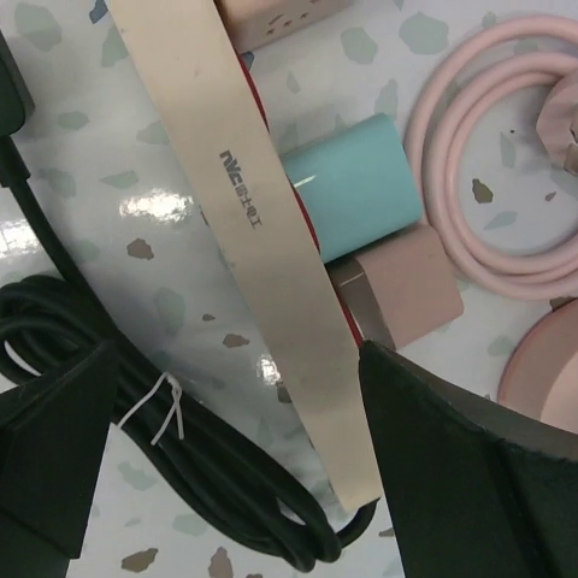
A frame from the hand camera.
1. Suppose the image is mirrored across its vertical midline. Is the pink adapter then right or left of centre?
left
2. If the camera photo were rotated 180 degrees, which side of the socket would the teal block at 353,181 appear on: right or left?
left
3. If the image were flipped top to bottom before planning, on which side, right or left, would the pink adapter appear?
right
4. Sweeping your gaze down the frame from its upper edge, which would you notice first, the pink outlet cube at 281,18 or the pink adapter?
the pink outlet cube
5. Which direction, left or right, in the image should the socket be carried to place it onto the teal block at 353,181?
right
